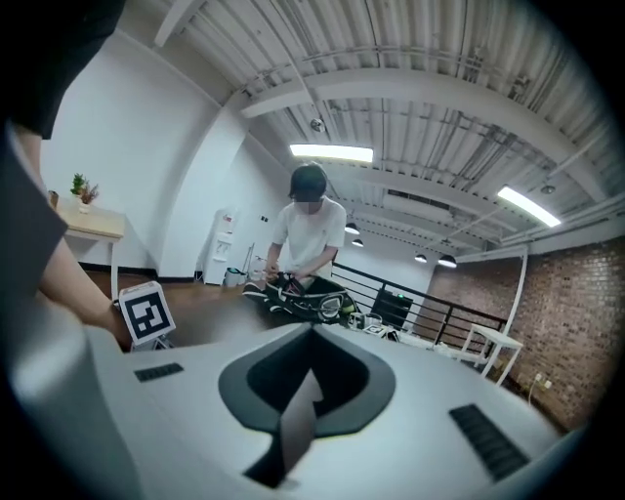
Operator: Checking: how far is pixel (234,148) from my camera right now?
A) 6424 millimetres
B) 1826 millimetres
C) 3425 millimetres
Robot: B
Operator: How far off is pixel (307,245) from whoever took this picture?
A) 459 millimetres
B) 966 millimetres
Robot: B
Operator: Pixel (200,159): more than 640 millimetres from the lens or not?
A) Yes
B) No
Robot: A
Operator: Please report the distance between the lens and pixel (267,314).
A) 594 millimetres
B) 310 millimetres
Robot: A
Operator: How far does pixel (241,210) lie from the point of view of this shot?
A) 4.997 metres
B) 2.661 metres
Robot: B
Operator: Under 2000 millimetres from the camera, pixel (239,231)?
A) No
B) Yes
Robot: A
